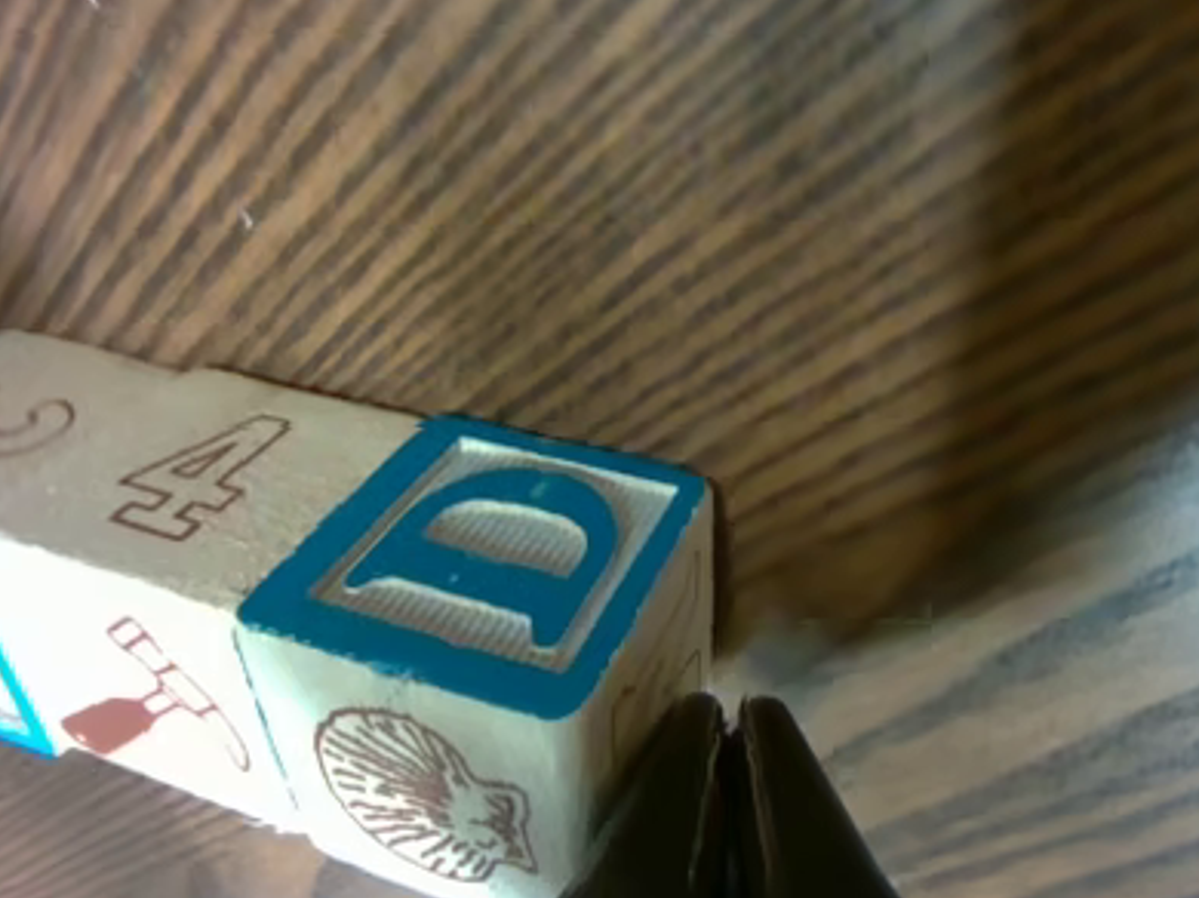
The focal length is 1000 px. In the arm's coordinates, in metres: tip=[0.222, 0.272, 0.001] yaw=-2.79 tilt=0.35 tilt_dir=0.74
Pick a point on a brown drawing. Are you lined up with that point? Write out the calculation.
Brown drawing: pixel (444, 816)
Spot straight below the gripper: (757, 669)
Offset right in the image ≈ -0.018 m
Offset up in the image ≈ 0.007 m, ignoring height (the point only appears below the landing spot because of the viewpoint)
Image right, in the arm's axes = (cos(yaw), sin(yaw)) = (cos(-2.79), sin(-2.79)) = (-0.939, -0.344)
Image up, in the arm's axes = (-sin(yaw), cos(yaw)) = (0.344, -0.939)
Move = offset right × image right + offset up × image up = -0.018 × (-0.939, -0.344) + 0.007 × (0.344, -0.939) = (0.019, 0.000) m
Goal = tip + move = (0.222, 0.272) + (0.019, 0.000) = (0.241, 0.272) m
Length of the move = √(0.019² + 0.000²) = 0.019 m
Lined up (within 0.02 m)? 0.019 < 0.02, so yes
